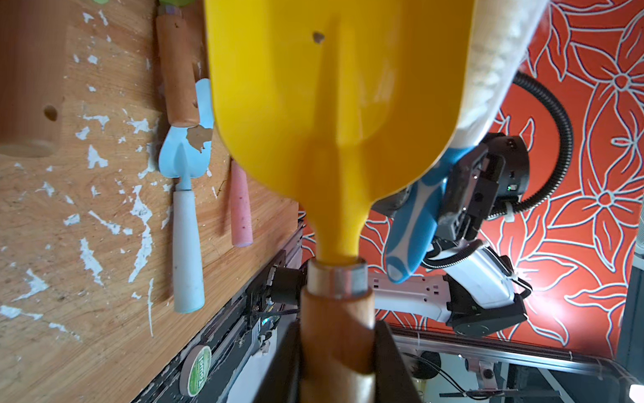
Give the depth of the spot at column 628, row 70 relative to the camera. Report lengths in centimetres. Approximately 66.4 centimeters
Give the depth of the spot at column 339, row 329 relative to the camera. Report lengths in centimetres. Approximately 7.5 centimeters
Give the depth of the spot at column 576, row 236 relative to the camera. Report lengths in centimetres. Approximately 74.9 centimeters
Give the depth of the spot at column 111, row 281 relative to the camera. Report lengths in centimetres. Approximately 21.2 centimeters
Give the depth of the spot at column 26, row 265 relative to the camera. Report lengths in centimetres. Approximately 15.9 centimeters
